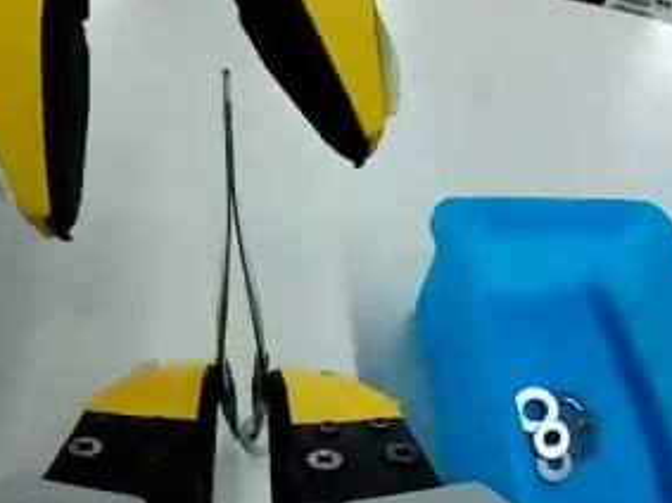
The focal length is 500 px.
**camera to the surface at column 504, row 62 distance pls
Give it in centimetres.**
42.3 centimetres

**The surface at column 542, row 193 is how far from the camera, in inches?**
11.3 inches

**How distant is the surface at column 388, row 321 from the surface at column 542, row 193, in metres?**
0.144 metres

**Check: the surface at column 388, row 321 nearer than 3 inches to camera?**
nope

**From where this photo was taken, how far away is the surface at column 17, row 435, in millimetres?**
141 millimetres

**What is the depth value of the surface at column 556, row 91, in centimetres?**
39.8 centimetres

